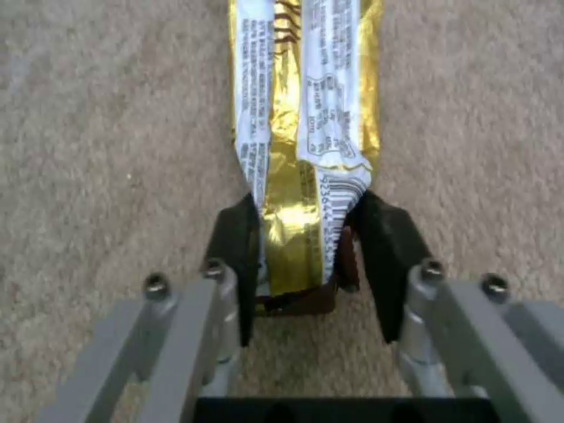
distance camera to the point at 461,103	15.4 cm
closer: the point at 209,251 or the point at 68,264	the point at 209,251
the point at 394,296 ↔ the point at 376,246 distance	1.6 cm
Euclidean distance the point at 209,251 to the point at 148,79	8.3 cm
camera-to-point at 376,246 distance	10.0 cm
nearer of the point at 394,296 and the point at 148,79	the point at 394,296
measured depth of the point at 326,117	11.0 cm
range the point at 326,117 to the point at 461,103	9.3 cm
